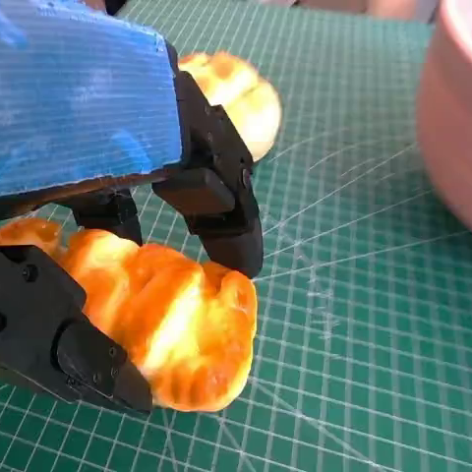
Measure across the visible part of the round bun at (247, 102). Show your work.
Real size ≈ 6.4 cm
Endpoints: (209, 54), (275, 138)
Apparent size = √((275 − 209)² + (138 − 54)²) = 107 px
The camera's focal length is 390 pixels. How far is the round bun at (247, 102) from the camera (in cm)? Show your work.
Distance = focal length × real size ÷ apparent size = 390 × 6.4 ÷ 107 = 23.3 cm
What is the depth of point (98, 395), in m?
0.095
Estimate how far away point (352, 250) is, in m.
0.202
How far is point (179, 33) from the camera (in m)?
0.347
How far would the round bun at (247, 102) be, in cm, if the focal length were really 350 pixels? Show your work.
Distance = focal length × real size ÷ apparent size = 350 × 6.4 ÷ 107 = 20.9 cm
